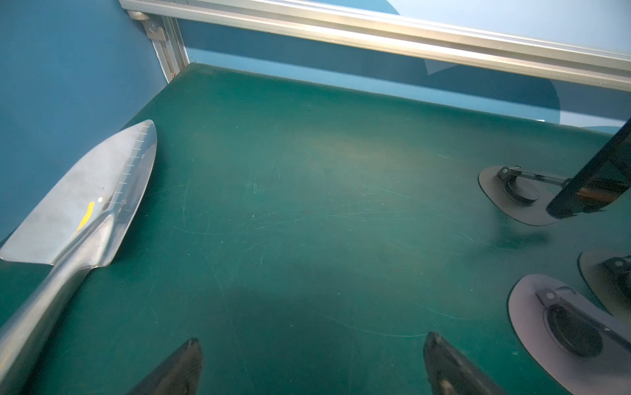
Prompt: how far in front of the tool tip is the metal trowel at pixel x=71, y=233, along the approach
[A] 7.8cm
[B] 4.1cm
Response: A

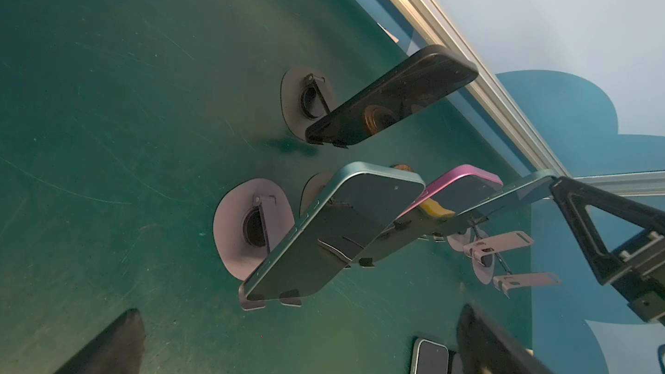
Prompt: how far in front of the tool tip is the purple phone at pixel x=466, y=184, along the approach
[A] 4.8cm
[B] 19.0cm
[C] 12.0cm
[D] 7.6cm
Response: C

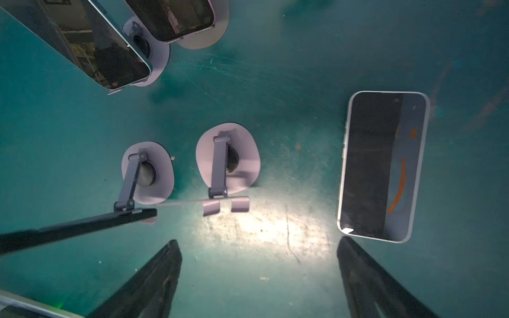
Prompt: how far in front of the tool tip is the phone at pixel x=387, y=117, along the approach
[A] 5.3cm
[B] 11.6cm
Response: B

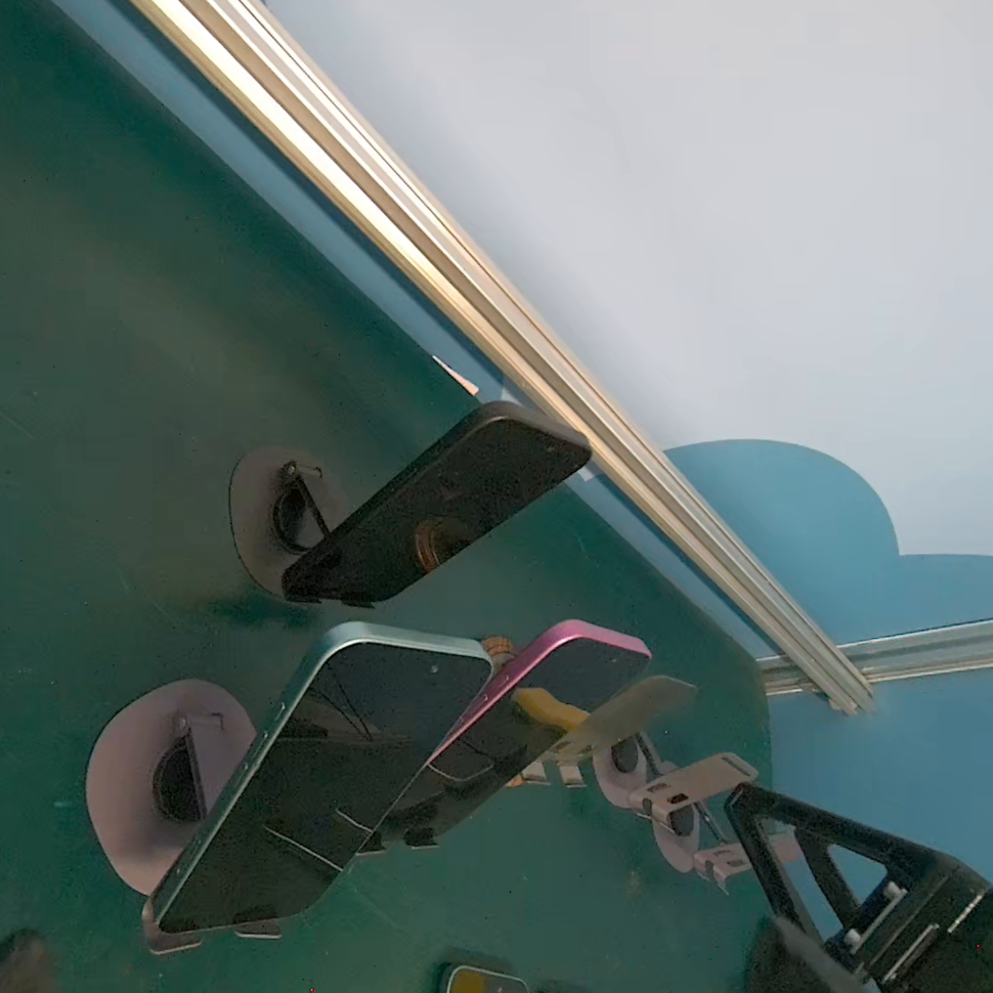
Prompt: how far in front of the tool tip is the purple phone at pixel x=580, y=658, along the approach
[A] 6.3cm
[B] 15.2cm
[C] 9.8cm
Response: B

